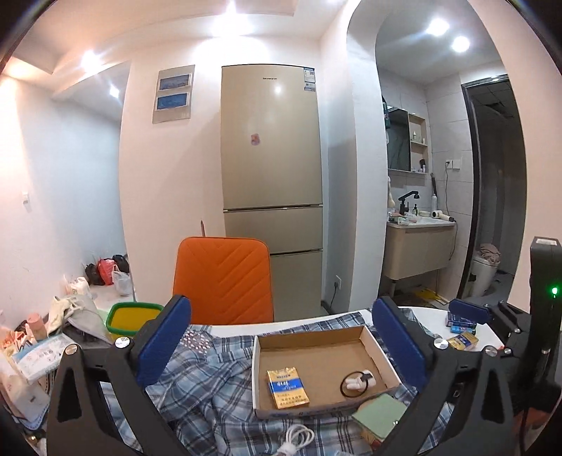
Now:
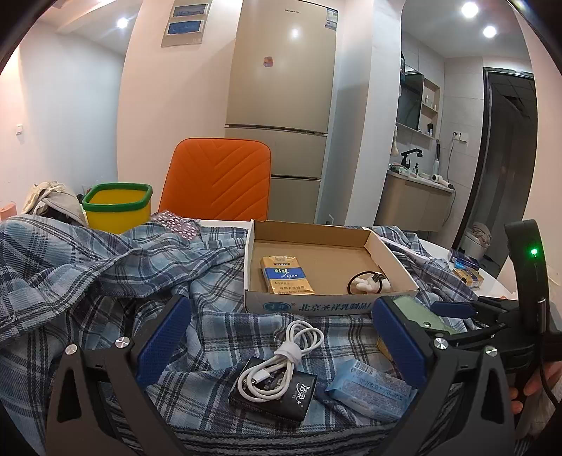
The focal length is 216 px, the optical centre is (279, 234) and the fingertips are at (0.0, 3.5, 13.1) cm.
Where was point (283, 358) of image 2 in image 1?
[283, 453]
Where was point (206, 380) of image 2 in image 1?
out of view
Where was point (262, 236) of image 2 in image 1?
[266, 346]
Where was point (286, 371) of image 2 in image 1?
out of view
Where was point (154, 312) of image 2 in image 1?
[189, 423]
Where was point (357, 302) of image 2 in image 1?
[343, 405]
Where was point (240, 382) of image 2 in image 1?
out of view
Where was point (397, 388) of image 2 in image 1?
out of view
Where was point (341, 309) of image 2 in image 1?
[331, 410]
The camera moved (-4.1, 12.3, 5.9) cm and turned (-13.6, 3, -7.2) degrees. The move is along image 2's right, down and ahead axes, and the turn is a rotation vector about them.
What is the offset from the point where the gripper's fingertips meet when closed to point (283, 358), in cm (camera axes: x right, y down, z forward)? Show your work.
In image 1: (283, 453)
Lens distortion: too large to triangulate
Depth: about 16.6 cm
Right of the camera: about 0.3 cm
Down from the camera: about 10.8 cm
Offset = (right, down, depth) - fingertips = (0.3, 10.8, 16.6) - (0.0, 3.5, 13.1) = (0.3, 7.3, 3.5) cm
Between the fingers? no
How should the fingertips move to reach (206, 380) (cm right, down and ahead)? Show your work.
In image 1: out of view, so can't triangulate
Depth: about 14.5 cm
Right of the camera: about -6.3 cm
Down from the camera: about 12.5 cm
Offset = (right, down, depth) - fingertips = (-6.3, 12.5, 14.5) - (0.0, 3.5, 13.1) = (-6.3, 9.0, 1.4) cm
Between the fingers? no
